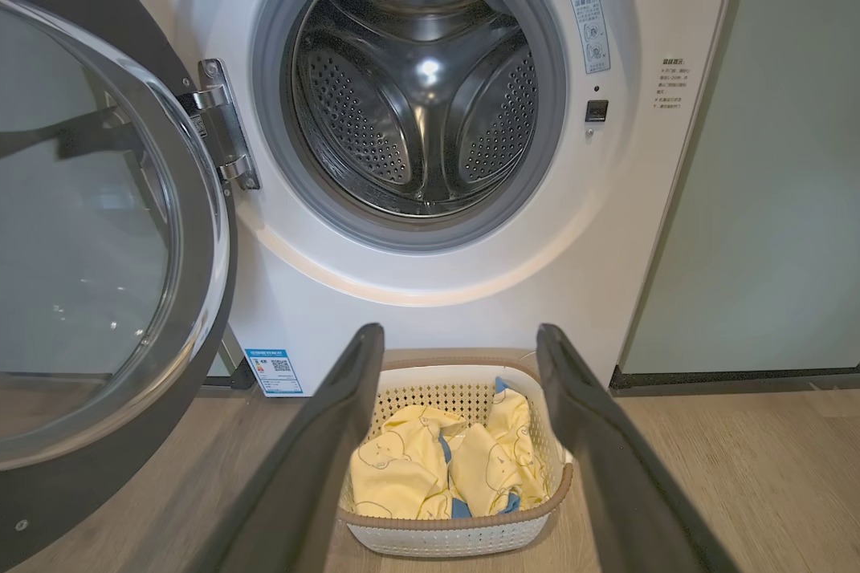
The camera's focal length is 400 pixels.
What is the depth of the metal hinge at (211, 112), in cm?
40.0
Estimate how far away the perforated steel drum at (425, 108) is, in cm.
43.8
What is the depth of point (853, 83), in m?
0.384
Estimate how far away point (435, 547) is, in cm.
45.0
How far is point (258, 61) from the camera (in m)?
0.391
